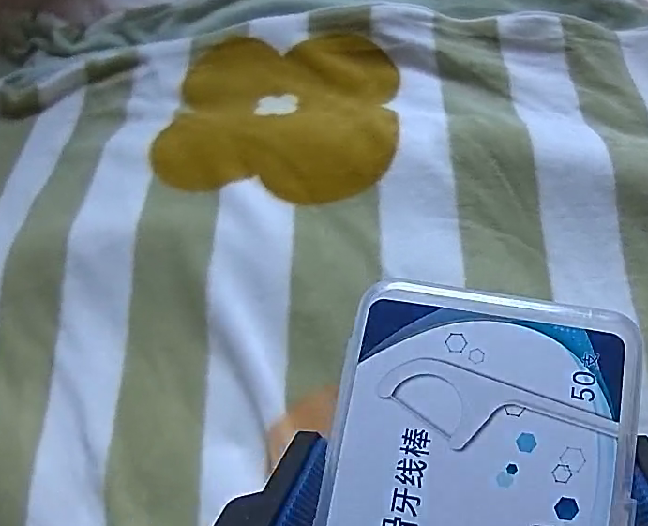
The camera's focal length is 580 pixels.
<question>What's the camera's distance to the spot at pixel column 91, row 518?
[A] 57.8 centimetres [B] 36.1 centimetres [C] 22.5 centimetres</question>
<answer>B</answer>
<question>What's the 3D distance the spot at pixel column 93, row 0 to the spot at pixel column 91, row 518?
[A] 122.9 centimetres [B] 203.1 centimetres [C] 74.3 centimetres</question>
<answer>C</answer>
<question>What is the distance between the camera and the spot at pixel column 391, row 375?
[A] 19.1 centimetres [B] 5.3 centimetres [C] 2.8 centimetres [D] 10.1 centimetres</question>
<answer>D</answer>
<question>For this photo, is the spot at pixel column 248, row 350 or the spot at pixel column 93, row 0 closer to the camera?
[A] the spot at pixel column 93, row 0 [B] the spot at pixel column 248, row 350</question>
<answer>B</answer>
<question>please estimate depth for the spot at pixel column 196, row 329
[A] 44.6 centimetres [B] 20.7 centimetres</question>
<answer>A</answer>
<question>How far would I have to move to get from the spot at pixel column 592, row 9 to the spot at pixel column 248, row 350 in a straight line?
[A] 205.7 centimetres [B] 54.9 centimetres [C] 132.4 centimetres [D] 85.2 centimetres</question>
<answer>B</answer>
